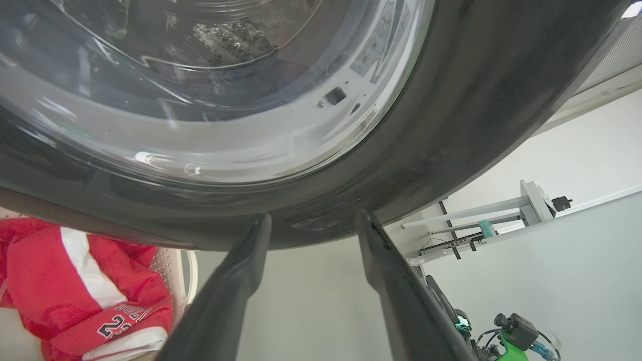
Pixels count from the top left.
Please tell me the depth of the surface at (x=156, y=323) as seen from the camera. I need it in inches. Roughly 12.7 inches
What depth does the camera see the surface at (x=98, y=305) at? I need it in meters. Roughly 0.314 meters
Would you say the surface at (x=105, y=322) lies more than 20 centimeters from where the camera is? Yes
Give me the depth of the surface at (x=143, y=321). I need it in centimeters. Roughly 32.1 centimeters
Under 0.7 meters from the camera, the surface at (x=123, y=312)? Yes
